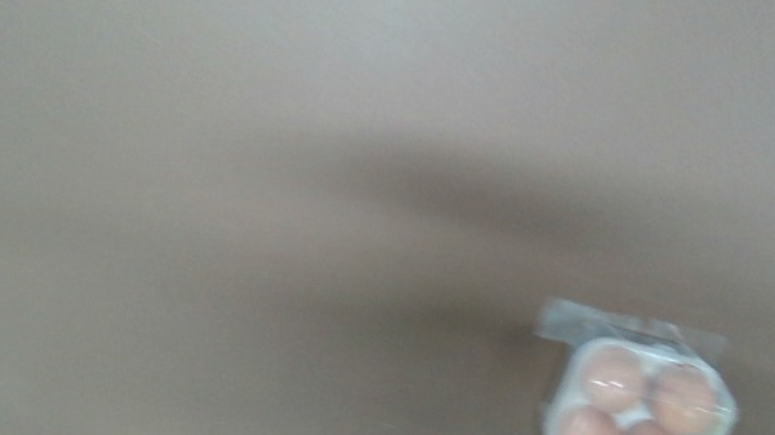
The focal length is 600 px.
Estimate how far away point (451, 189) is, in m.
0.392
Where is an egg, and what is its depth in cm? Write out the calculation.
Position in the image: (612, 374)
Edges: (612, 345), (612, 412)
Apparent size = 412 - 345 = 67 px
True size ≈ 4.5 cm
Depth = focal length · true size / apparent size = 600 · 4.5 / 67 = 40.3 cm
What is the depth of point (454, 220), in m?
0.399
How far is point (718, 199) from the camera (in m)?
0.386
